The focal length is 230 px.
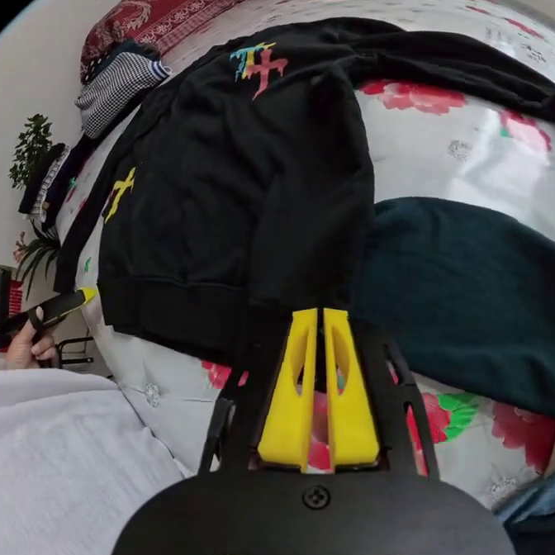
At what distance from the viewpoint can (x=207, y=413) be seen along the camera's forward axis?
215 mm

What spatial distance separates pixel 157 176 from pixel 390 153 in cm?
33.5

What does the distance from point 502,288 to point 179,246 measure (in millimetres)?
338

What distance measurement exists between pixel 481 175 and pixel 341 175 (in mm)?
147

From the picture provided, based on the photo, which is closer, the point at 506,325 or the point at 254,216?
the point at 506,325

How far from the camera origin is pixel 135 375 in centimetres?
27.6

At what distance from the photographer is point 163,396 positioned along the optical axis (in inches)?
9.64

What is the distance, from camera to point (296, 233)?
0.20 metres

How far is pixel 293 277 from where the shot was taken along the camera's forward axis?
0.20 meters

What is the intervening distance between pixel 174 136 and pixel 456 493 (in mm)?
493

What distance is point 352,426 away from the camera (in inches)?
2.20

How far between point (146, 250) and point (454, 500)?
1.205 feet

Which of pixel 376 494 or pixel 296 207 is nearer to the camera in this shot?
pixel 376 494

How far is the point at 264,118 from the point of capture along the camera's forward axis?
28.1 cm

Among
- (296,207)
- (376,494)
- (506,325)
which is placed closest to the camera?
(376,494)

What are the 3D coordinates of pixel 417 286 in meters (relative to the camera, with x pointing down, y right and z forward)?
(0.004, 0.114, 0.168)

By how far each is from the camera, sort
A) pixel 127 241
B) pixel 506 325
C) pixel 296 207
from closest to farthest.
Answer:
pixel 506 325 → pixel 296 207 → pixel 127 241

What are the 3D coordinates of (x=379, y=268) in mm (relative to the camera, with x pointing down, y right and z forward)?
(-9, 86, 185)

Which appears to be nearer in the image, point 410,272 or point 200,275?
point 410,272

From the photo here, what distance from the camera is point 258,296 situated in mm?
207

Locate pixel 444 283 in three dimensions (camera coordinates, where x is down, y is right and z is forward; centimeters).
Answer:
(0.0, 13.6, 15.9)

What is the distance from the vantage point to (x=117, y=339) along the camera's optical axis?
0.31m

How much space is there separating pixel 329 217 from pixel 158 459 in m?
0.34
